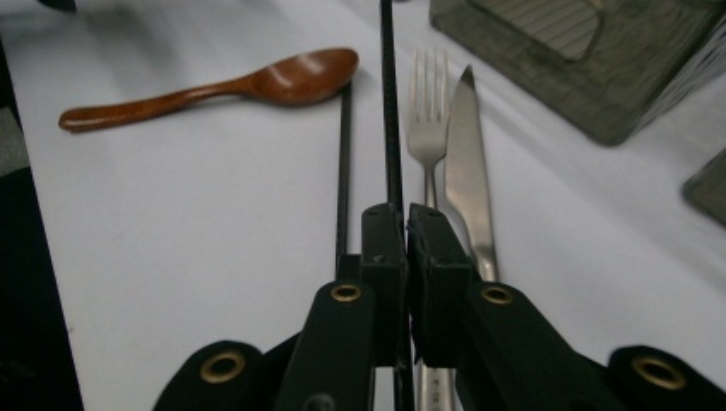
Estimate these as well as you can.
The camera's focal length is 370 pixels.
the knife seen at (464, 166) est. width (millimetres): 19
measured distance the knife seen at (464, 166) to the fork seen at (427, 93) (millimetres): 60
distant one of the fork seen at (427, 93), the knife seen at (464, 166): fork
